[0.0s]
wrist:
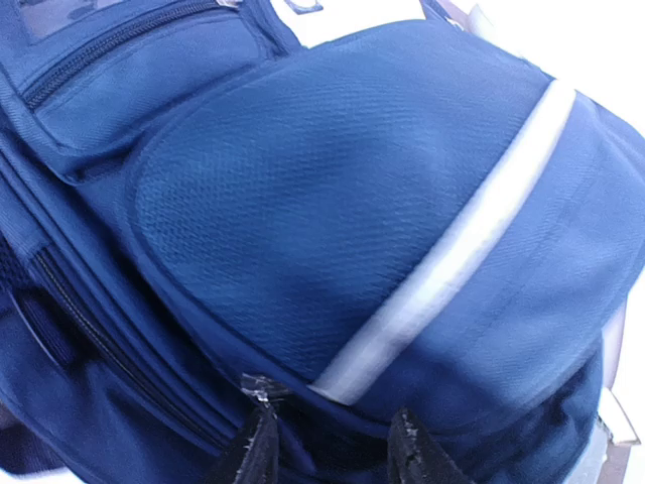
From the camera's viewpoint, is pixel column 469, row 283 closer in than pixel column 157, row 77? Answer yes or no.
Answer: yes
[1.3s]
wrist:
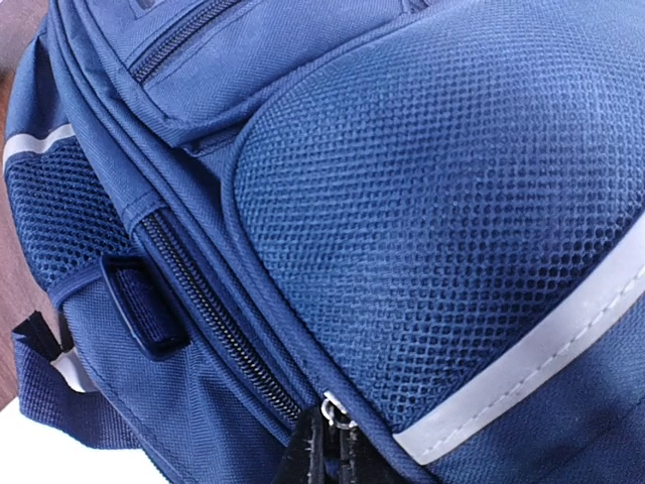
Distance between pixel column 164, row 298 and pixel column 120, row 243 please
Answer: 2.8 cm
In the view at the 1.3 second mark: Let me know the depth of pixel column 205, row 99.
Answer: 9.2 cm
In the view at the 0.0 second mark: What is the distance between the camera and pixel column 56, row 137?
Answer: 8.7 cm
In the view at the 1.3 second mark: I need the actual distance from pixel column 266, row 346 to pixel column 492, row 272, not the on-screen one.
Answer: 5.9 cm
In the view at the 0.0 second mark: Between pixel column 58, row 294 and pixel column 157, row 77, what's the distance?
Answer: 8.5 cm
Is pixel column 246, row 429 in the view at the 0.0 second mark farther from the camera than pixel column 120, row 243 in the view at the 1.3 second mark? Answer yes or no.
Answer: no
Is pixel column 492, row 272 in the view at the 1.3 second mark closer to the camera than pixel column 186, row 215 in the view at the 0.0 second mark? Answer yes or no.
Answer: yes
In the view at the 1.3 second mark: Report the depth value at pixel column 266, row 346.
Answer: 8.6 cm
